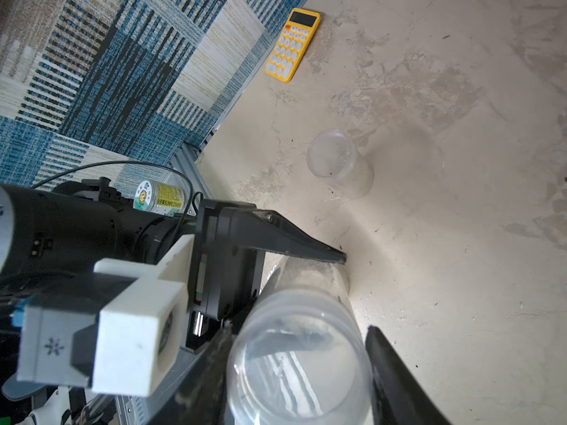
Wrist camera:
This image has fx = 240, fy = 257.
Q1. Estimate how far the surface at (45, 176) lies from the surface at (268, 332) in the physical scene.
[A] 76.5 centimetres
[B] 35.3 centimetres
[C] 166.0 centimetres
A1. A

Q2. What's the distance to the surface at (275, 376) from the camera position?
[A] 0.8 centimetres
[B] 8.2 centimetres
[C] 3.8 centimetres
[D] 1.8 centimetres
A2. B

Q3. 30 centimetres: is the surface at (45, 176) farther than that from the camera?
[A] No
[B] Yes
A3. B

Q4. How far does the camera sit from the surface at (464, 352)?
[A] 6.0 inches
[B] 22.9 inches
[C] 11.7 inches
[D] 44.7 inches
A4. C

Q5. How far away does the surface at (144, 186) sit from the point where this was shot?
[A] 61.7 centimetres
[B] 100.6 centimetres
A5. A

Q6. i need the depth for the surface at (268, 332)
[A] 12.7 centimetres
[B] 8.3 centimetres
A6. B

